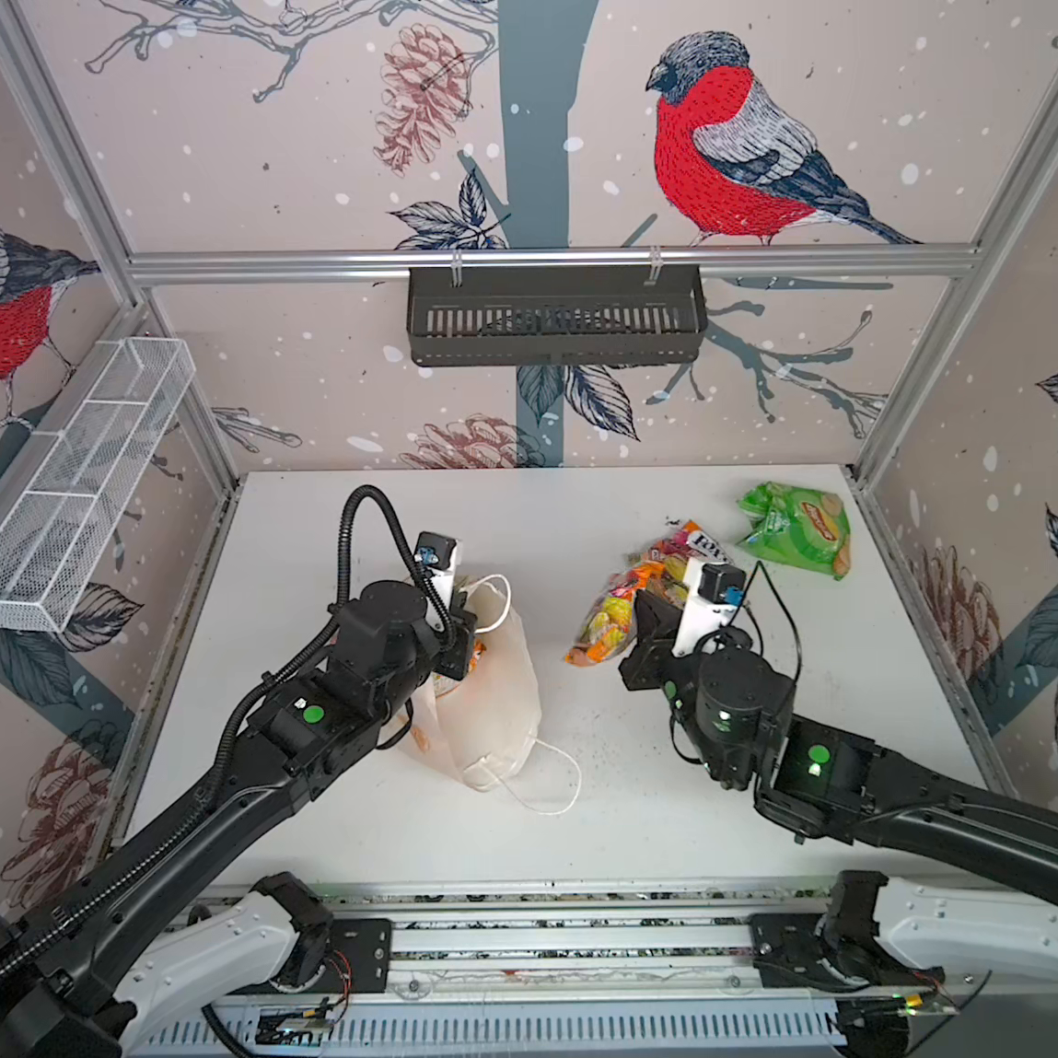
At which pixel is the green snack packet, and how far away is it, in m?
(807, 529), 1.035 m
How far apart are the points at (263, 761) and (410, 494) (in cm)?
78.7
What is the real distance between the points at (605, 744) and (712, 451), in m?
0.613
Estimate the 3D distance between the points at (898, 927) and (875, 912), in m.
0.029
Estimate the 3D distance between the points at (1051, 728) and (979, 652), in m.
0.152
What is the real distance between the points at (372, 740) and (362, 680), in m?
0.052
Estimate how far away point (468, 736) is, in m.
0.866
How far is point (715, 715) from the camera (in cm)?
51.3
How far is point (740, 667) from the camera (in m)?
0.521
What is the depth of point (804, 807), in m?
0.519
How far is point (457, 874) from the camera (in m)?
0.809
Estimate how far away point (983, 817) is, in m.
0.474
